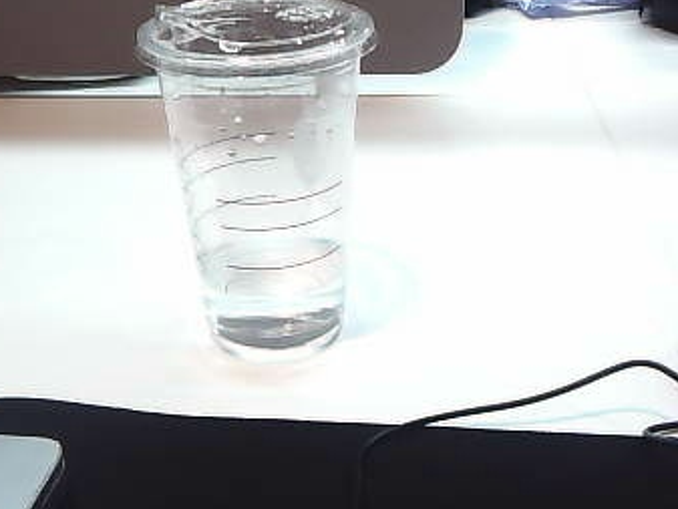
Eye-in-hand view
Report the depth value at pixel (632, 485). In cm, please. 33 cm
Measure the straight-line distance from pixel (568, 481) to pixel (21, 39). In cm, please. 56 cm
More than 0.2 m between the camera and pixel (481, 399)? yes
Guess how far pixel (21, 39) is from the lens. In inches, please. 28 in
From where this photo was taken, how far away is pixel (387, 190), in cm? 58 cm
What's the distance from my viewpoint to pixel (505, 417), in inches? 15 in
